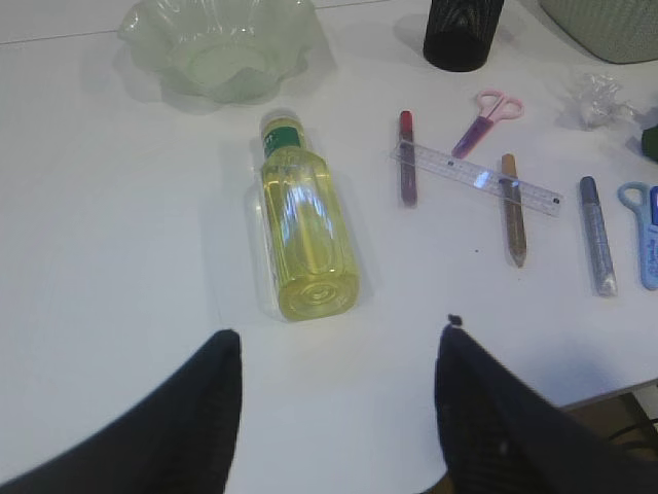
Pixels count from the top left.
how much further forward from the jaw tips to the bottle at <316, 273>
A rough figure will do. around 22 centimeters
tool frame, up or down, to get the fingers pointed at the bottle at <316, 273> down
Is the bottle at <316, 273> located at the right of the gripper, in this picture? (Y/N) N
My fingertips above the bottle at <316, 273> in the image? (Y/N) N
